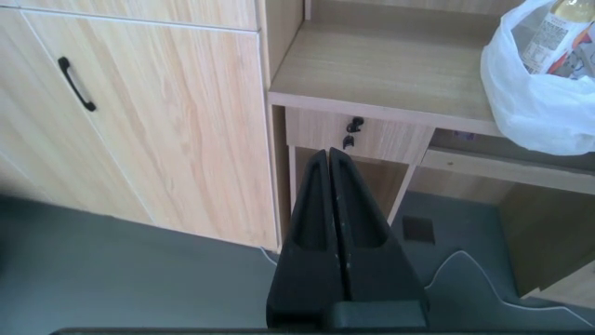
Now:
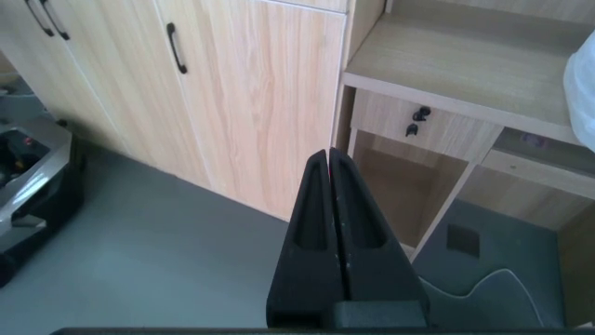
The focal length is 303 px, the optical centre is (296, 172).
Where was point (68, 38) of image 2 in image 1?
out of view
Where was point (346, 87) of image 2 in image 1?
[274, 106]
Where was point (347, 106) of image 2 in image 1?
[279, 125]
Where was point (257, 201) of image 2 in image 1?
[207, 230]
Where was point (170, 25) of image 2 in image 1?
[62, 60]
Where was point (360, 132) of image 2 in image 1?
[298, 149]
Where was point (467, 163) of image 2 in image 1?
[407, 165]
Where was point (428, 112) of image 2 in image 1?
[361, 122]
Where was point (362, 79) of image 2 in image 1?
[289, 97]
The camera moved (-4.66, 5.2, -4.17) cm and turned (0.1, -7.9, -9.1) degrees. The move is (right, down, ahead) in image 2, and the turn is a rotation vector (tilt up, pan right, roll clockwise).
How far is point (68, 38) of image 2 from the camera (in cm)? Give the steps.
Same point in image 1: out of view, so can't triangulate
Estimated depth ≈ 87.3 cm
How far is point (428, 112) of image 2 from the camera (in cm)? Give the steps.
Same point in image 1: (361, 122)
Lens distortion: small
Without the rotation = (361, 122) rotated by (-0.1, 7.9, 9.1) degrees = (414, 135)
Shift in y = 135 - 112 = 23 px
Pixels from centre = 135 - 172 = -37 px
Depth = (focal length × move down - pixels from centre × move ahead) / shift = (303 × 5.2 - (-37) × (-4.17)) / 23 = (1575.6 - 154.29) / 23 = 1421.31 / 23 = 61.8 cm
